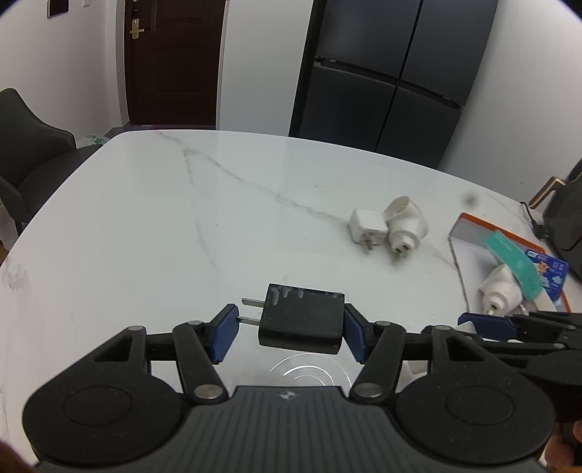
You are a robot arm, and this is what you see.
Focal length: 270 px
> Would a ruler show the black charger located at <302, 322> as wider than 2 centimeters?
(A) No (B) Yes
B
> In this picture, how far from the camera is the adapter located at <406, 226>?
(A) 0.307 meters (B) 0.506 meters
A
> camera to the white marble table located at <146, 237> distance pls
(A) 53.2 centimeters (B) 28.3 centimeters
B
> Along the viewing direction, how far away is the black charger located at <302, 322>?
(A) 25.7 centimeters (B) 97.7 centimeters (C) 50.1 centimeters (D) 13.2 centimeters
D
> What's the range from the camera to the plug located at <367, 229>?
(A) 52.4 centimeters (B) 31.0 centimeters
B
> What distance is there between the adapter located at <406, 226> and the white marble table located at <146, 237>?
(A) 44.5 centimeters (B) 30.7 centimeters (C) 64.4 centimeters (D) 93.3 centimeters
B
